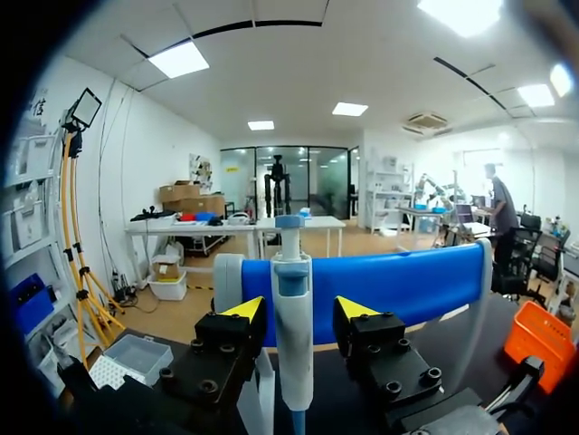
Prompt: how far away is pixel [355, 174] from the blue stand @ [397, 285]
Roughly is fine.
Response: roughly 6.0 m

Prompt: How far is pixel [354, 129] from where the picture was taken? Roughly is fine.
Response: roughly 4.3 m

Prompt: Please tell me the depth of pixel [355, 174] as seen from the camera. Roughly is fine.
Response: roughly 5.7 m

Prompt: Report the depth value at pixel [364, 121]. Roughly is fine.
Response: roughly 3.7 m

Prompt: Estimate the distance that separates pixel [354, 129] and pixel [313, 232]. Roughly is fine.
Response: roughly 2.8 m

